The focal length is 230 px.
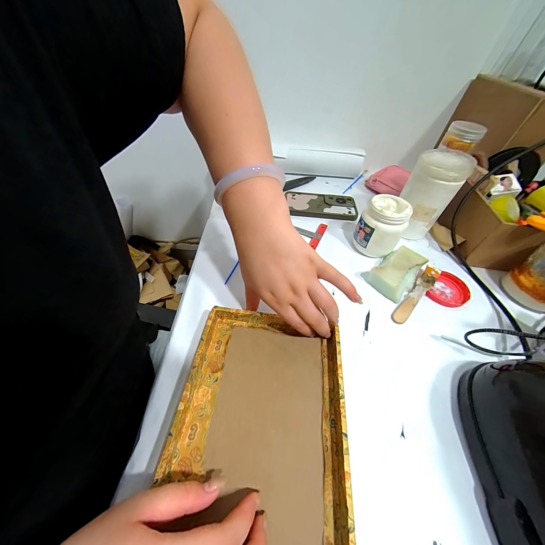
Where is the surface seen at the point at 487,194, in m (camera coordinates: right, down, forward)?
(0.405, -0.147, 0.438)

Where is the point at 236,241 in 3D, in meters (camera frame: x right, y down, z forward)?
(-0.042, -0.037, 0.275)

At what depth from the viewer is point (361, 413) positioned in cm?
26.8

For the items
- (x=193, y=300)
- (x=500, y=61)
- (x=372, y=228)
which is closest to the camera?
(x=193, y=300)

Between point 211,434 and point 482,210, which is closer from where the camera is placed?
point 211,434

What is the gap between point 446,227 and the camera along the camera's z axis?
0.492 m

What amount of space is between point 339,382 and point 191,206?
0.753 m

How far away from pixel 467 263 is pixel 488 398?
0.260 meters

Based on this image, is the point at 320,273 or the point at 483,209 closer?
the point at 320,273

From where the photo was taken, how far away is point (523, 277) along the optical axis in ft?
1.227

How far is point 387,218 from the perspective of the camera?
1.229ft

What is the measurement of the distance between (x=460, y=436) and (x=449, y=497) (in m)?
0.063

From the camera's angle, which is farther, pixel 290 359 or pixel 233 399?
pixel 290 359

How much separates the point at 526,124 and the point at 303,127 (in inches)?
16.51

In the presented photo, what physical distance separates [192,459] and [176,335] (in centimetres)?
14.1

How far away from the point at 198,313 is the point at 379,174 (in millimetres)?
547

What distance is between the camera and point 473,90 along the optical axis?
0.505m

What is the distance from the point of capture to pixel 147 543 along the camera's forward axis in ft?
0.491

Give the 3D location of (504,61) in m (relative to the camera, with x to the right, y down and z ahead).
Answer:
(0.485, -0.443, 0.488)

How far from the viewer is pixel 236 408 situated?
10.22 inches

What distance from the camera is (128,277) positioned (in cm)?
24.6

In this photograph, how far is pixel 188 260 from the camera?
899mm

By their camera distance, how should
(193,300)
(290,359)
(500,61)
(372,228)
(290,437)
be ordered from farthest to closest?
(500,61), (372,228), (193,300), (290,359), (290,437)
